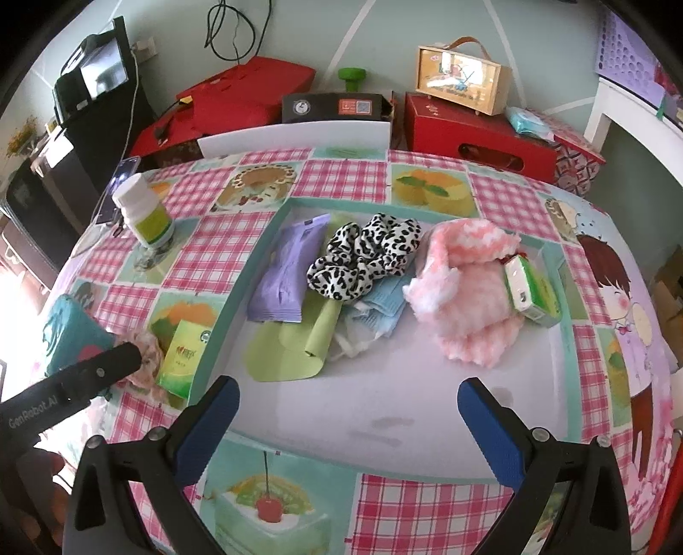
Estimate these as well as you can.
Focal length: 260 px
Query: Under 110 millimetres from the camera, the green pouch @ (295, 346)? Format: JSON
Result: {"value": false}
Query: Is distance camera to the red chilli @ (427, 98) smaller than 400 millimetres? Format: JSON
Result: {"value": null}
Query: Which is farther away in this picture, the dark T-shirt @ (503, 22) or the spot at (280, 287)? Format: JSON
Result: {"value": null}
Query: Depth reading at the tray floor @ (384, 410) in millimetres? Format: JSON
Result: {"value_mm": 173}
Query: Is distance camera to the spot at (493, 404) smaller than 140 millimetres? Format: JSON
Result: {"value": true}
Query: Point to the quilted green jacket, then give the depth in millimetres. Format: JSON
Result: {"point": null, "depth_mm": null}
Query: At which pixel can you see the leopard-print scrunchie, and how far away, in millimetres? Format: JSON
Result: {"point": [363, 256], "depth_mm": 200}
